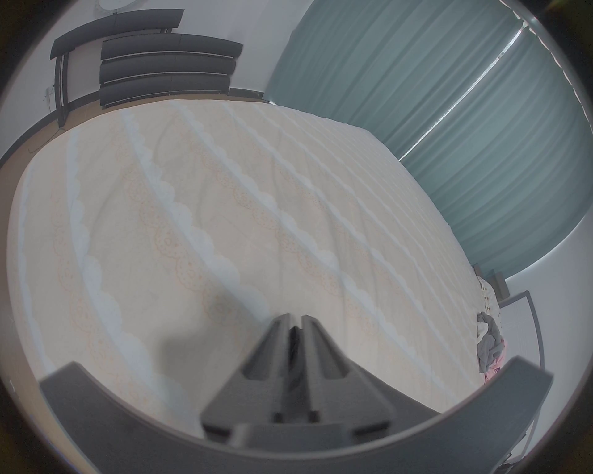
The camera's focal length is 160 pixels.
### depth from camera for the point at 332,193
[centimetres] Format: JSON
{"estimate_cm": 23.0}

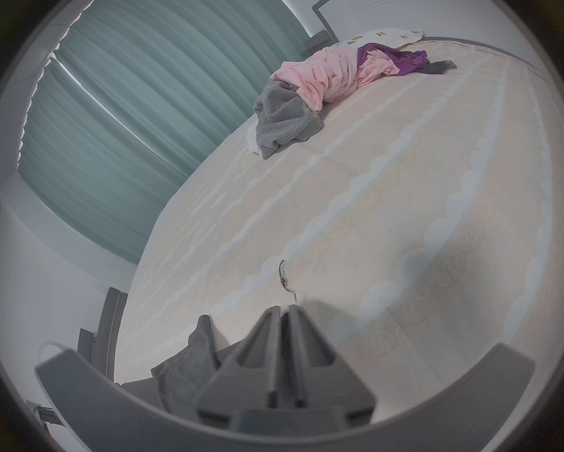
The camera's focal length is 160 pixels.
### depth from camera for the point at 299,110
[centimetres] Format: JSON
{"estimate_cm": 23.1}

